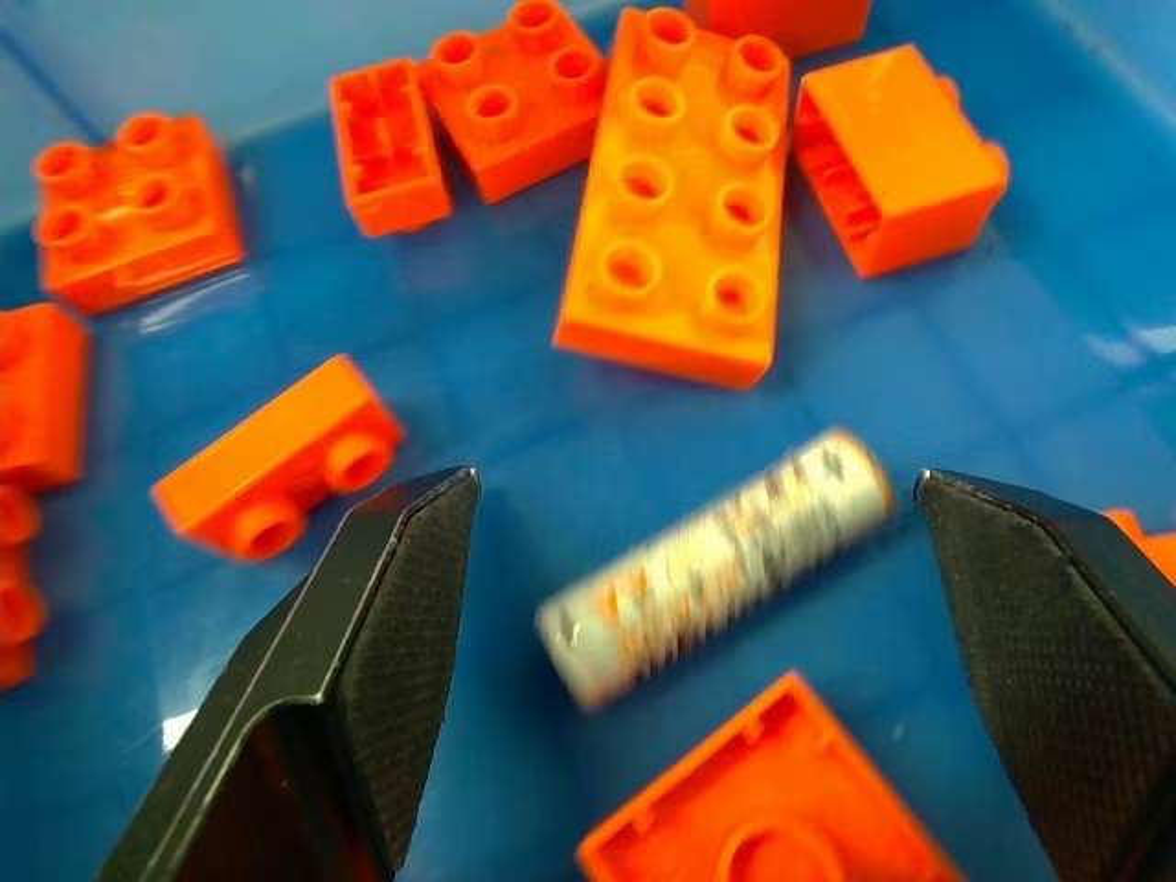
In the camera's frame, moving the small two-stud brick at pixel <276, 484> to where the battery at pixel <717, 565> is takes 61 mm to the right, 10 mm down and 8 mm back.
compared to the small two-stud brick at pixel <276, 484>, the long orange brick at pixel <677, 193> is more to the right in this shot.
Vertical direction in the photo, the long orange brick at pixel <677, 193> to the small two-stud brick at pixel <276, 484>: down.
